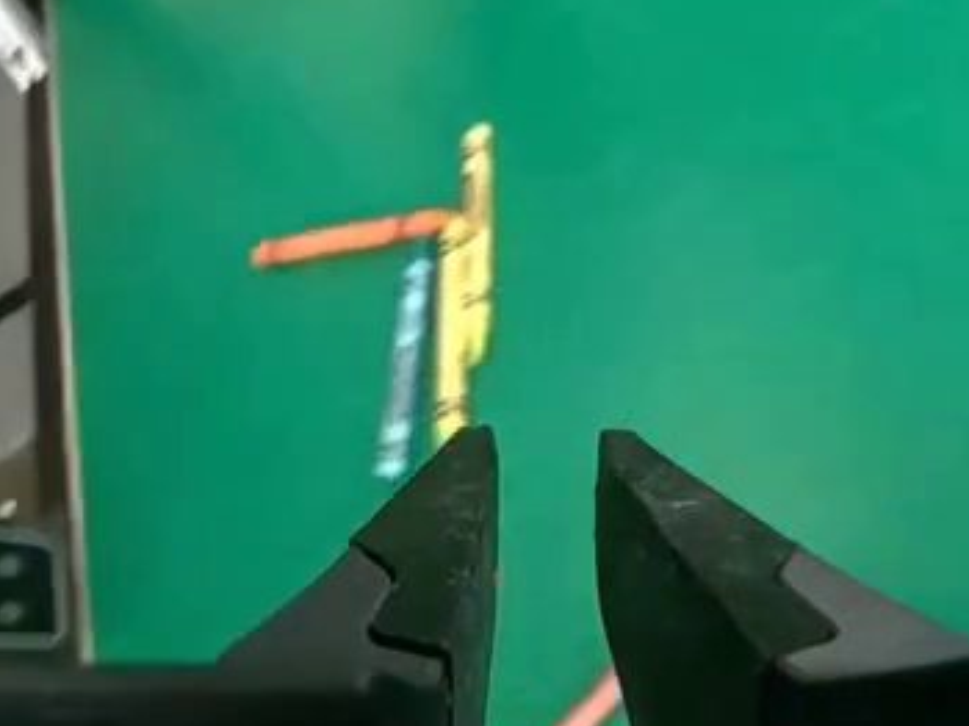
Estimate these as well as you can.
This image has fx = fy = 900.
- The orange-yellow-blue group at (x=452, y=289) right of the gripper? Reply YES or NO.
- NO.
- Would moving the gripper 20 inches in its pointing direction leave it still before the orange-yellow-blue group at (x=452, y=289)? Reply YES or NO.
- NO.
